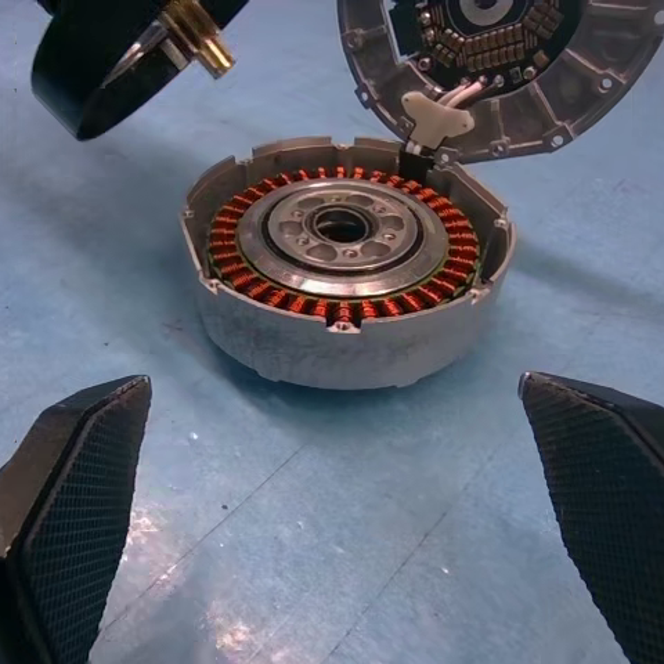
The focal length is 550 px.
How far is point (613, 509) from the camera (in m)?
0.076
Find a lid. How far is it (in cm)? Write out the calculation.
Pixel: (486, 79)
Opposite edges: (357, 81), (635, 81)
Span in the image = 635 - 357 = 278 px
Real span ~ 8.1 cm
Distance from the camera = focal length * real span / span in the image = 550 * 8.1 / 278 = 16.0 cm
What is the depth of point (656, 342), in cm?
16.9
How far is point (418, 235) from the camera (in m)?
0.161
